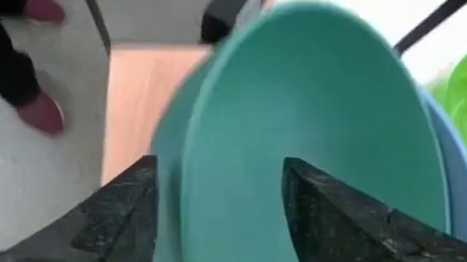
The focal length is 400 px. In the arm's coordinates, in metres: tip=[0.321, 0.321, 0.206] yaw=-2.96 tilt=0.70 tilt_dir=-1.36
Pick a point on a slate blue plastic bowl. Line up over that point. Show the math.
Slate blue plastic bowl: at (448, 178)
Going straight down, the gripper lands at: (205, 218)
Gap right in the picture ~ 0.113 m
Gap up in the picture ~ 0.011 m
Picture right, in the arm's axes = (cos(yaw), sin(yaw)) = (cos(-2.96), sin(-2.96)) = (-0.984, -0.181)
Picture up, in the arm's axes = (-sin(yaw), cos(yaw)) = (0.181, -0.984)
Move = gap right * picture right + gap up * picture up = 0.113 * (-0.984, -0.181) + 0.011 * (0.181, -0.984) = (-0.109, -0.031) m
New position = tip + move = (0.321, 0.321) + (-0.109, -0.031) = (0.212, 0.290) m
Length of the move = sqrt((-0.109)**2 + (-0.031)**2) = 0.113 m
Lined up already (within 0.02 m)? 0.113 >= 0.02, so no
